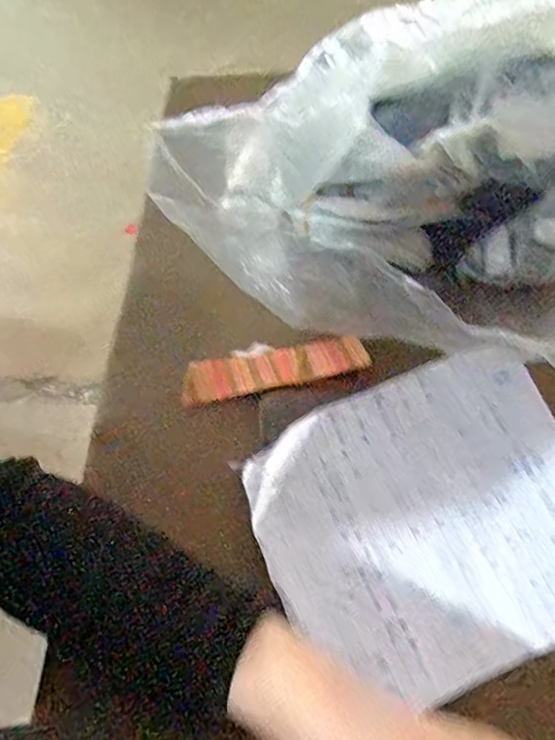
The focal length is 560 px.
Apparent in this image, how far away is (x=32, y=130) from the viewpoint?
5.657 feet

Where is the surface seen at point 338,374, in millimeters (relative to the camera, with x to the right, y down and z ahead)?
(44, 3, 402)

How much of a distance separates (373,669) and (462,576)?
7.1 centimetres

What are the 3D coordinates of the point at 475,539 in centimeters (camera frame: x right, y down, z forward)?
(11.5, 9.8, 32.6)

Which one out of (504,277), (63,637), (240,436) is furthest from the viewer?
(504,277)

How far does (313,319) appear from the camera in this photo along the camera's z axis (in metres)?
0.421

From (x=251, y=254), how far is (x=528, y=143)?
0.201 metres

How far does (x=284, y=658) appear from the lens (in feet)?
0.827

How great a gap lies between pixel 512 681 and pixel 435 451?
0.435ft

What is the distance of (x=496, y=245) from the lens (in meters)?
0.417

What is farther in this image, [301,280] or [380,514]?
[301,280]

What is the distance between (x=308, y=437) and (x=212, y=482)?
0.227 feet

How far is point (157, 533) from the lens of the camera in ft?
1.106

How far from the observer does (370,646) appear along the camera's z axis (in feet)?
0.977

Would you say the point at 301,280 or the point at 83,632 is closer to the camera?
the point at 83,632

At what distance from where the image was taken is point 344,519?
334 millimetres

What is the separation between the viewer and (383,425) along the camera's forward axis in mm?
360

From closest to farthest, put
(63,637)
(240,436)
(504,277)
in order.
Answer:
1. (63,637)
2. (240,436)
3. (504,277)

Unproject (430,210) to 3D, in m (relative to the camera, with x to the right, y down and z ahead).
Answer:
(0.114, -0.119, 0.418)

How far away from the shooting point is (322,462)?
13.73 inches

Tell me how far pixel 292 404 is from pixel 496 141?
0.223 metres

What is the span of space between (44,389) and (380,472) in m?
1.141
